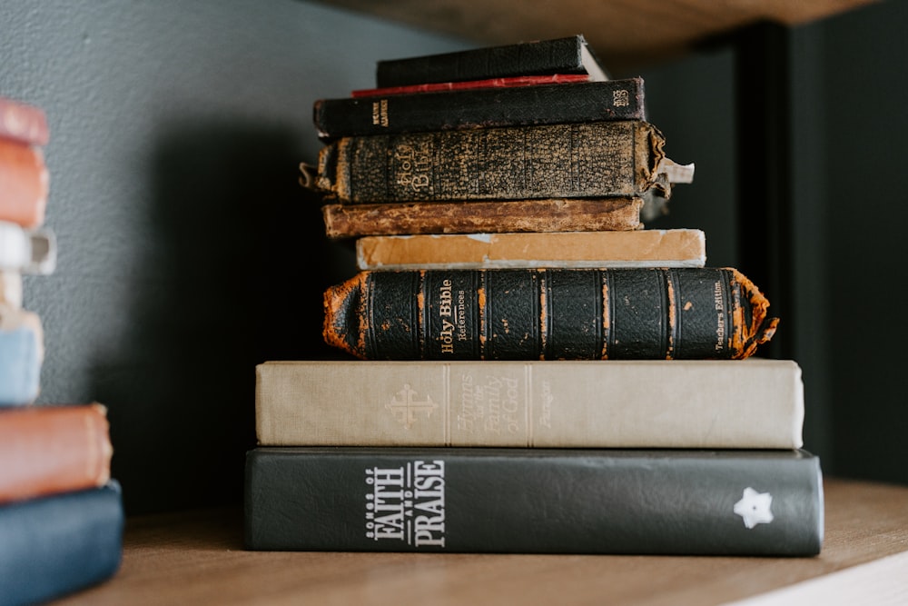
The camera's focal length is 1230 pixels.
1. The stack of books at [527, 335]: how wide?
[A] 19.2 inches
[B] 4.5 inches
[C] 9.3 inches
C
2. I'd like the real length of the tan book with white spine at [528, 403], please.
[A] 14.0 inches
[B] 8.6 inches
[C] 5.3 inches
[D] 3.2 inches
B
3. Tell me the actual length of the black book on top at [481, 107].
[A] 18.0 inches
[B] 5.6 inches
[C] 10.1 inches
[D] 32.2 inches
B
4. The leather book cover at [535, 501] — real length?
[A] 4.7 inches
[B] 8.8 inches
[C] 2.5 inches
B
